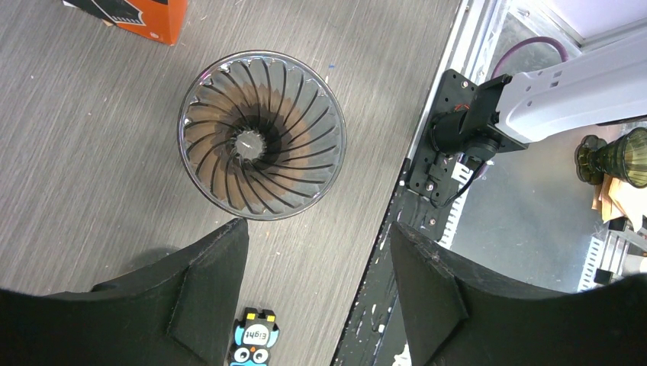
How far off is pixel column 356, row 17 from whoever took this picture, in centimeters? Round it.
46 centimeters
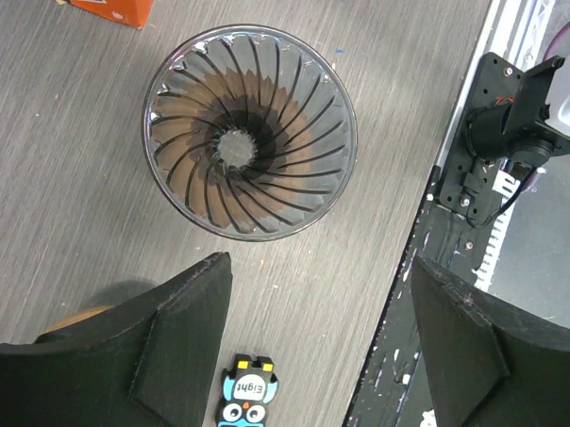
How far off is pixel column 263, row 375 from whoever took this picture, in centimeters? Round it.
40 centimeters
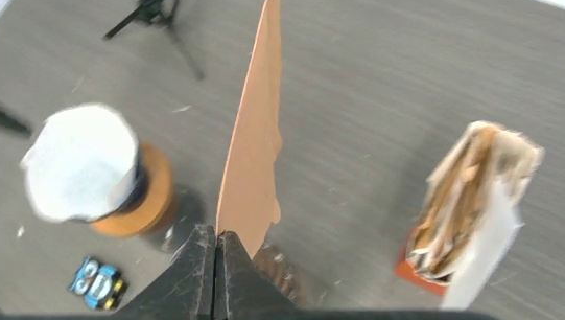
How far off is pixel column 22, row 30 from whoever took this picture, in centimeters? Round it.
73 centimeters
